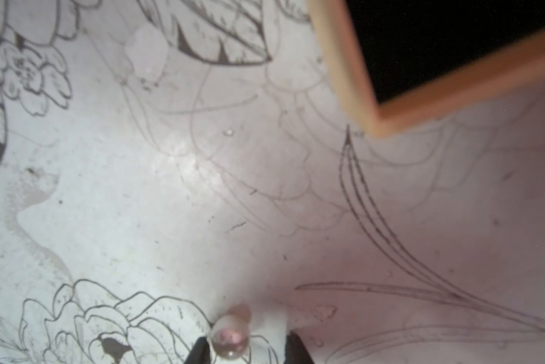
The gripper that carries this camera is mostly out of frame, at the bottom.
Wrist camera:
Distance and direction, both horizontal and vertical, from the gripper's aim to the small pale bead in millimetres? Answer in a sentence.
For a straight-on approach to the small pale bead, shift the end effector 6 mm left and 7 mm up.
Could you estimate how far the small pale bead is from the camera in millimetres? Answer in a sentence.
Looking through the camera, the small pale bead is about 93 mm away.
